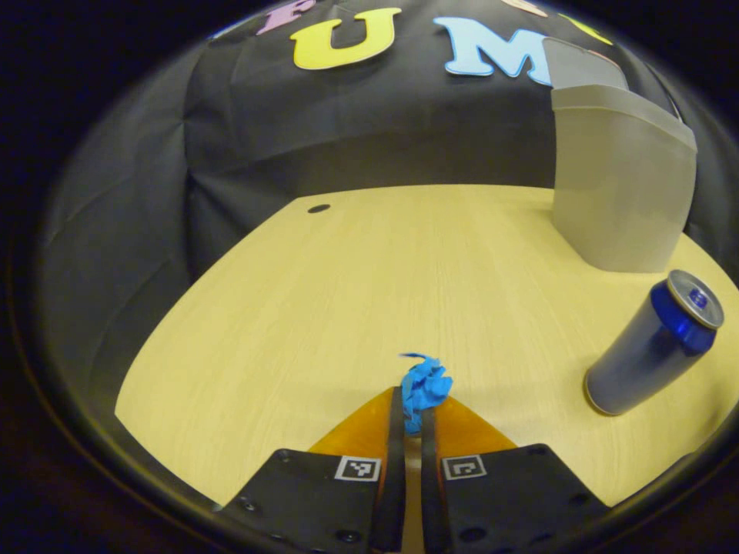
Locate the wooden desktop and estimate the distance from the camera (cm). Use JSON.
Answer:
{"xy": [347, 307], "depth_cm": 27.4}

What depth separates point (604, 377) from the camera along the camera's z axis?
0.325ft

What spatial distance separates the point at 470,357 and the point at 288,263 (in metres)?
0.314

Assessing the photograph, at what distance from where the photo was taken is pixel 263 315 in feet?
0.940

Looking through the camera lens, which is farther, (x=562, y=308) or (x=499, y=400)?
(x=562, y=308)

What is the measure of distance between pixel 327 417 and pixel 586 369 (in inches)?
9.05

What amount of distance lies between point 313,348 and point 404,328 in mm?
93

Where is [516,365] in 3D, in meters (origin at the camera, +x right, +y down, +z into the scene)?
(0.122, 0.086, 0.169)

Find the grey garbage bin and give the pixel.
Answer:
[620,192]

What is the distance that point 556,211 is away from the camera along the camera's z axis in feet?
1.096

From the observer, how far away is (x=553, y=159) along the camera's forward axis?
47.1cm

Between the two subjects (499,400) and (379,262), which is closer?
(499,400)

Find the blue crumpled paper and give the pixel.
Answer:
(424, 382)

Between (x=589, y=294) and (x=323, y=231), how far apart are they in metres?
0.453

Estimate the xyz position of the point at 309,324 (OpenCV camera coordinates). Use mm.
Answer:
(-68, 58, 262)

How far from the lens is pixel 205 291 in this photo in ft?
1.213

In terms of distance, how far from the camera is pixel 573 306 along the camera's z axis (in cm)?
20.2

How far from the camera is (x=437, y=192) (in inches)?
22.65

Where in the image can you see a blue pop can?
(649, 346)

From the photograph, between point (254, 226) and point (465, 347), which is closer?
point (465, 347)

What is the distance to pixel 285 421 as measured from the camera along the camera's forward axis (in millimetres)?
165
